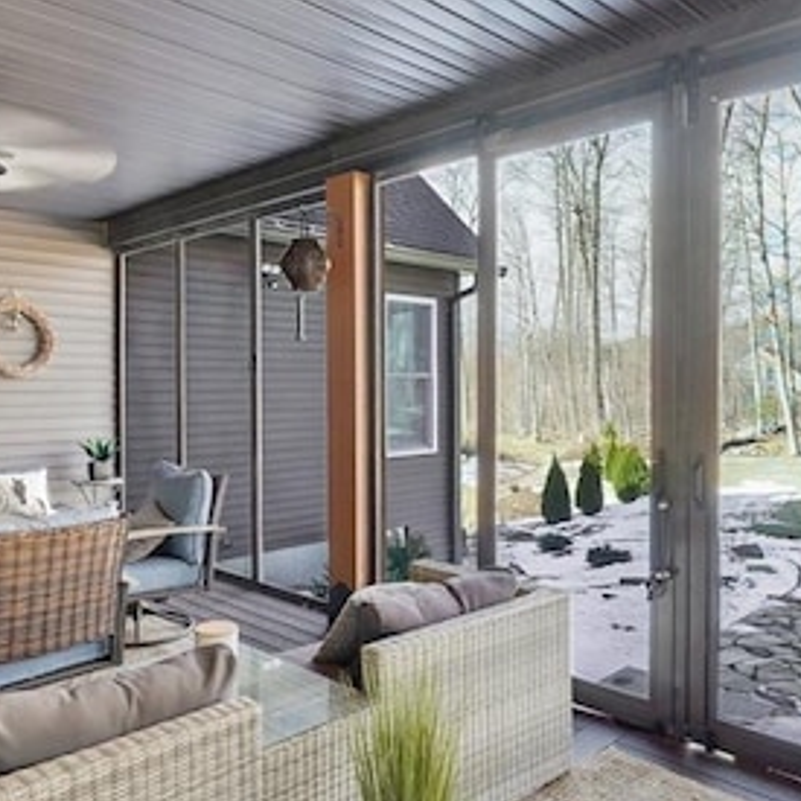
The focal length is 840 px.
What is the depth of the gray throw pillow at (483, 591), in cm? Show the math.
Edge pixels: (454, 597), (518, 579)
Physical size ≈ 23.8 cm
Size in the image = √((518 − 454)² + (597 − 579)²) = 66 px
Depth = focal length × physical size ÷ size in the image = 840 × 23.8 ÷ 66 = 302.9 cm
